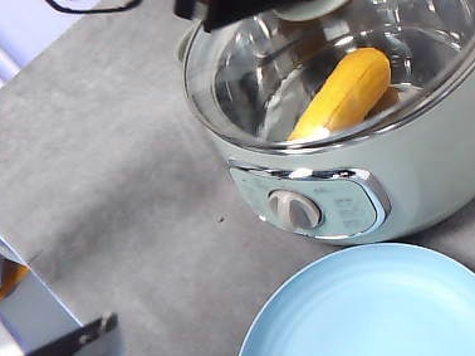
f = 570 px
> Is the gripper's aim off the yellow corn by no more than 4 centimeters?
yes
> Is the gripper's aim off the lid at (426, 6) by no more than 4.5 centimeters?
no
> How far to go forward till I'm level with the yellow corn?
34.3 centimeters in the pointing direction.
> how far away is the lid at (426, 6) from the camera in this shot
Estimated at 47.5 centimeters.
